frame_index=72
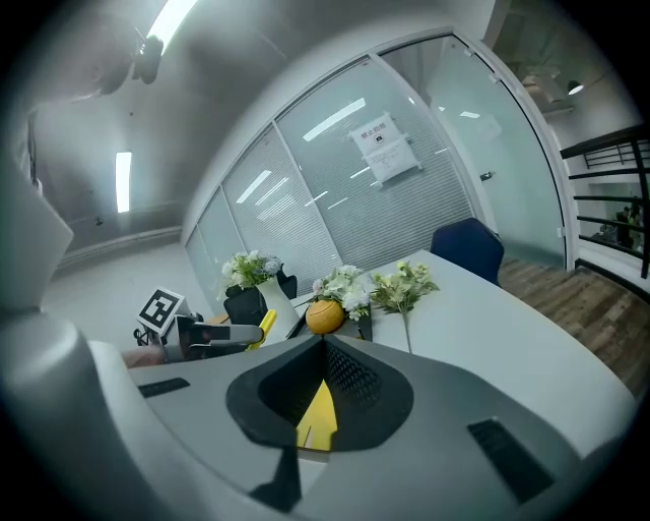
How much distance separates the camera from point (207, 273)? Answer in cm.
252.5

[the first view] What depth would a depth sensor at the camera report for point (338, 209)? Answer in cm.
120.8

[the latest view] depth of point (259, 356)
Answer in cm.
7.0

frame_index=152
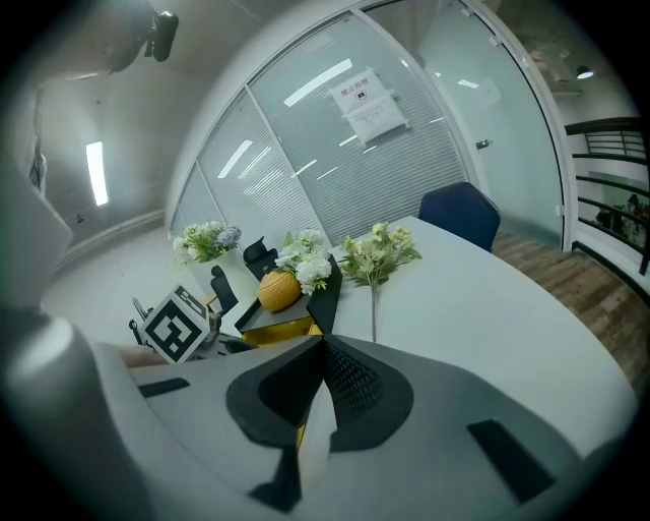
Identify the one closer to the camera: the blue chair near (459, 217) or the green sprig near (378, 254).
green sprig

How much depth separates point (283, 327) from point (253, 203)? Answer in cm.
102.2

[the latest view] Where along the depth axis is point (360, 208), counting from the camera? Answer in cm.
105.1

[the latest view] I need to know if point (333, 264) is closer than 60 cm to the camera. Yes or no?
Yes.

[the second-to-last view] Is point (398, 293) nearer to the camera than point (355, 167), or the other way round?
point (398, 293)

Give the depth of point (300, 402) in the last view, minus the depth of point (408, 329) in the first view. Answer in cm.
-24.3

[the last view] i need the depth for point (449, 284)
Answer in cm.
22.1

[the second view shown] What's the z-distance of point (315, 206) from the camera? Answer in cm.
116.2

